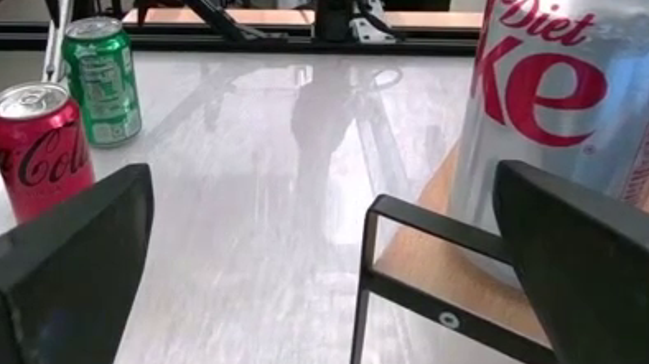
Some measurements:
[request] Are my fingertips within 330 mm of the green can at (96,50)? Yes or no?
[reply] no
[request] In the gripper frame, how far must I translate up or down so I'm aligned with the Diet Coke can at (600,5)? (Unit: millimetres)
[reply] 31 mm up
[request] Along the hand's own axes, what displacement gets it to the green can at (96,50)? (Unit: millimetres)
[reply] 188 mm to the left / 72 mm down / 402 mm forward
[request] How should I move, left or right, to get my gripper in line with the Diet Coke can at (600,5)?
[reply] right
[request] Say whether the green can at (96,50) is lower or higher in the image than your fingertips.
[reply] higher
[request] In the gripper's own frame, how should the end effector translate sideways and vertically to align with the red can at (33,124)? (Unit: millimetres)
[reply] 187 mm to the left / 88 mm down
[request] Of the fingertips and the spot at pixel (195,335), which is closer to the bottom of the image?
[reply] the spot at pixel (195,335)
